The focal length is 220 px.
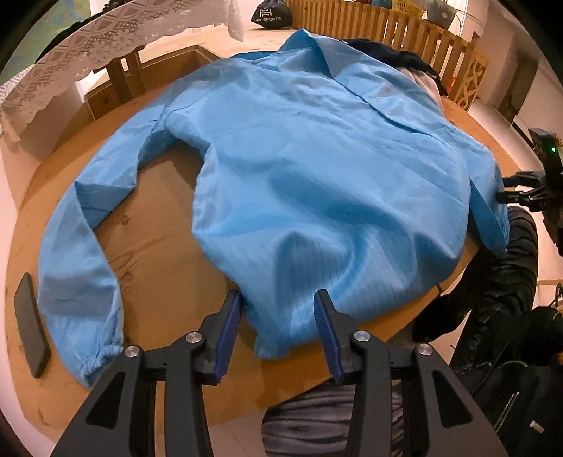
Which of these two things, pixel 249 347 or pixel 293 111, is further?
pixel 293 111

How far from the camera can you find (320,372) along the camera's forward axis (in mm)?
150

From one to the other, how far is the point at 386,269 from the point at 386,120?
255mm

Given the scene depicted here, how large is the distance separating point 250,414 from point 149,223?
22.2 centimetres

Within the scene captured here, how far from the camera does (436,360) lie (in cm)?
5.3

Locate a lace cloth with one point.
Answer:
(70, 60)

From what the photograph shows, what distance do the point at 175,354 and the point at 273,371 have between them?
0.116 metres

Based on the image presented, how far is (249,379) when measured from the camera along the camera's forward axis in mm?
147

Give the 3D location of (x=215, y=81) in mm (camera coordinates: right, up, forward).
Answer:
(-131, 320, 344)

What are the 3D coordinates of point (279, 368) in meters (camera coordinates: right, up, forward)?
(0.000, -0.107, 0.153)

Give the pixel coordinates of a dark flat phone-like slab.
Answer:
[29,330]

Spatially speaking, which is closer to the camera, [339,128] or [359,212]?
[359,212]

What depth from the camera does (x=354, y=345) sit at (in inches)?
2.74

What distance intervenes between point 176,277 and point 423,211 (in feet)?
0.787

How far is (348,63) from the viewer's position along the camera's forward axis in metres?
0.356

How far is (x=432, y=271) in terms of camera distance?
0.500 feet

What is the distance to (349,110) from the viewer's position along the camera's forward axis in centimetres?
28.2

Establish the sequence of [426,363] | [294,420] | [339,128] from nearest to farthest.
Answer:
[426,363] → [294,420] → [339,128]

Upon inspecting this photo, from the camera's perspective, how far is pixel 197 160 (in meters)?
0.258
